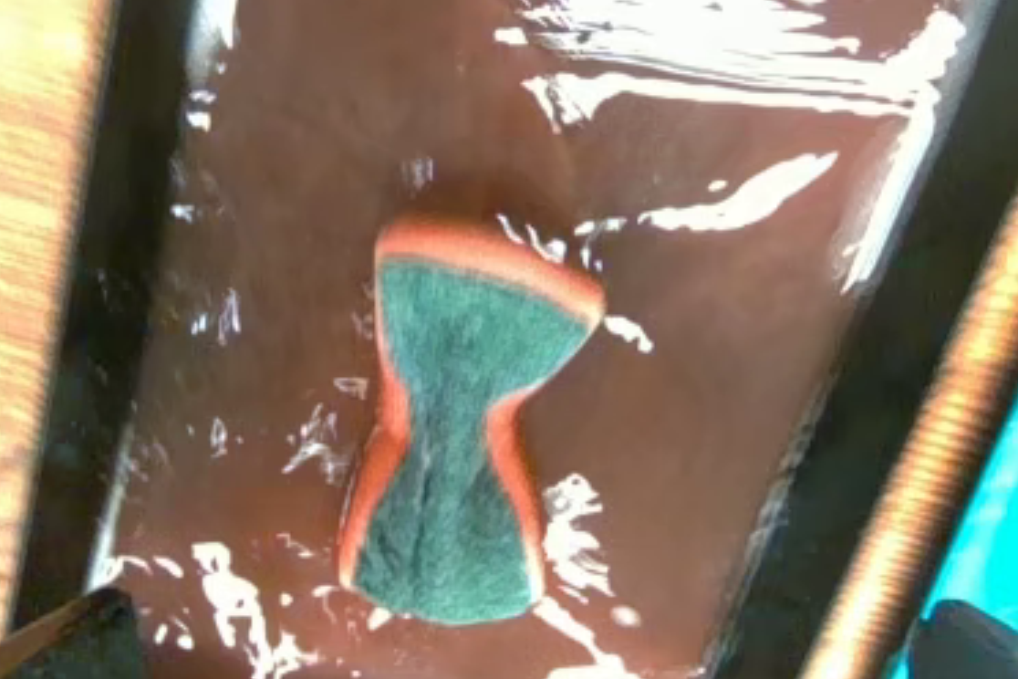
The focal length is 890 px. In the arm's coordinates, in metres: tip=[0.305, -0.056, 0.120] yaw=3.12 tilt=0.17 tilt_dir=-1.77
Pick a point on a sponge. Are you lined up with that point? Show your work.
Sponge: pixel (485, 318)
Going straight down, the gripper lands at: (510, 344)
Gap right in the picture: about -0.005 m
Gap up in the picture: about 0.006 m
Picture right, in the arm's axes = (cos(yaw), sin(yaw)) = (cos(3.12), sin(3.12)) = (-1.000, 0.022)
Picture up, in the arm's axes = (-sin(yaw), cos(yaw)) = (-0.022, -1.000)
Move = gap right * picture right + gap up * picture up = -0.005 * (-1.000, 0.022) + 0.006 * (-0.022, -1.000) = (0.005, -0.006) m
New position = tip + move = (0.305, -0.056) + (0.005, -0.006) = (0.310, -0.062) m
Length of the move = sqrt(0.005^2 + (-0.006)^2) = 0.008 m
Lined up (within 0.02 m)? 0.008 < 0.02, so yes
